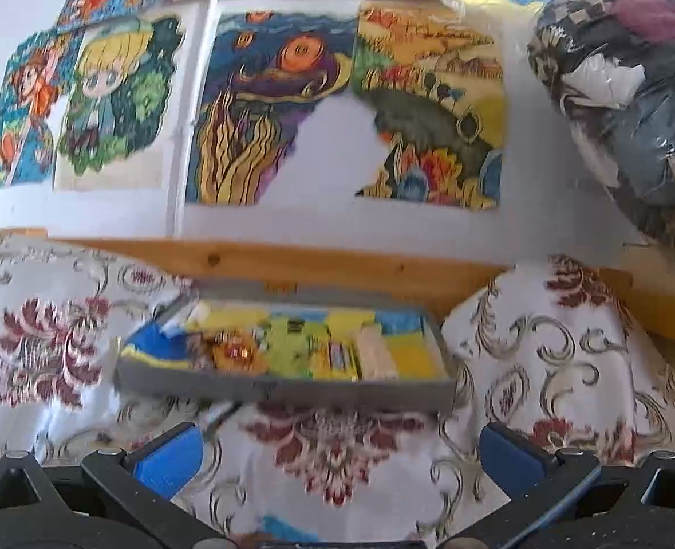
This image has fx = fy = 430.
Question: What's the z-distance of the surface at <320, 3> from the camera?
Answer: approx. 0.675 meters

Question: Let me know the depth of the surface at <359, 353>.
Answer: approx. 0.465 meters

Question: Depth comparison between the surface at <405, 140> and the surface at <295, 397>: which is farther?
Answer: the surface at <405, 140>

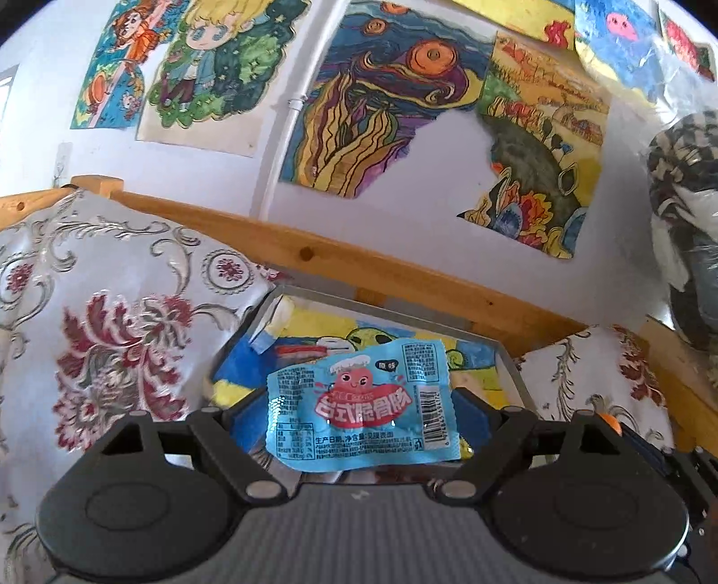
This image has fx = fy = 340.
Question: What's the z-distance of the surface at <457, 76> from the camera?
Answer: approx. 0.431 meters

Question: Let me know the depth of the surface at <154, 186>.
Answer: approx. 0.493 meters

Question: Depth comparison between the surface at <486, 344> and the surface at <257, 411>: which is farther?
Answer: the surface at <486, 344>

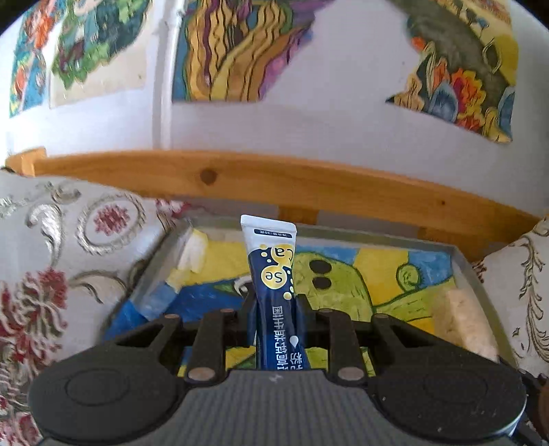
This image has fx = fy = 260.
Question: What's the z-distance of the surface at <276, 213> from the camera?
Answer: approx. 0.297 meters

Question: Let me know the depth of the surface at <211, 162>.
Answer: approx. 0.277 meters

Question: Depth comparison between the surface at <324, 46> and the surface at <207, 349>: which is farther?
Answer: the surface at <324, 46>

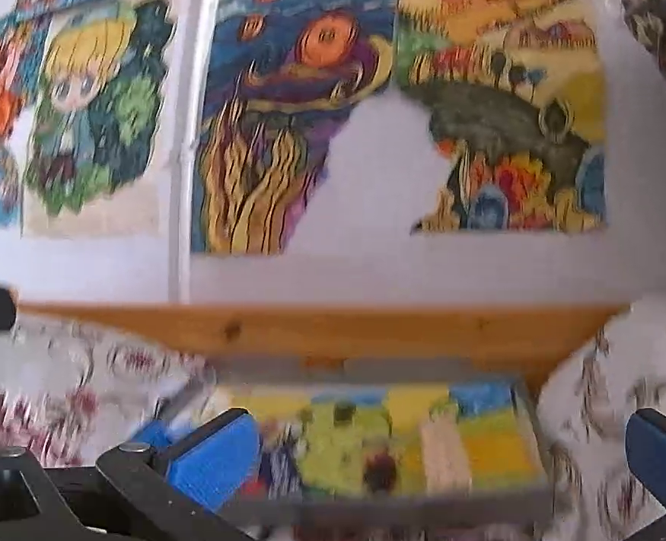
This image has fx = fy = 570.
Question: What's the z-distance of the surface at <205, 299> from the camera?
Answer: approx. 0.748 meters

Question: Let me know the depth of the surface at <284, 217>.
Answer: approx. 0.726 meters

Question: Depth comparison between the surface at <288, 334> and the surface at <133, 251>: which is farther?
Answer: the surface at <133, 251>

